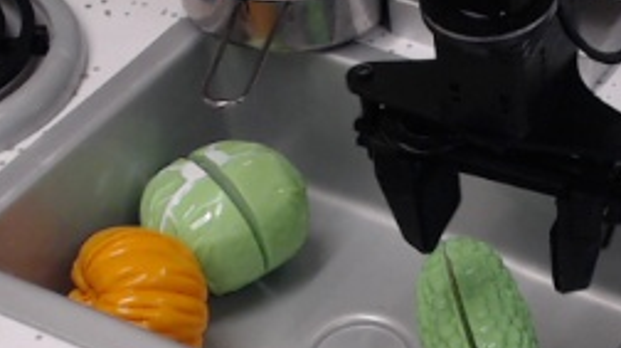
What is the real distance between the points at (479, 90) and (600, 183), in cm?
4.8
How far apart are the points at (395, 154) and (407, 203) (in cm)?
2.3
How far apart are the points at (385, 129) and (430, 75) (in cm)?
2.3
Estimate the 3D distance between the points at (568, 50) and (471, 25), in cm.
5.8
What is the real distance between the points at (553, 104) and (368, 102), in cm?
6.2
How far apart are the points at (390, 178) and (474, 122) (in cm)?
4.5
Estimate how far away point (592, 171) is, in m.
0.460
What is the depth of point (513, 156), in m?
0.475
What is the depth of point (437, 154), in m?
0.484
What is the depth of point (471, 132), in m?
0.457
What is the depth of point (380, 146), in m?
0.479
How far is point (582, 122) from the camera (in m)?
0.457
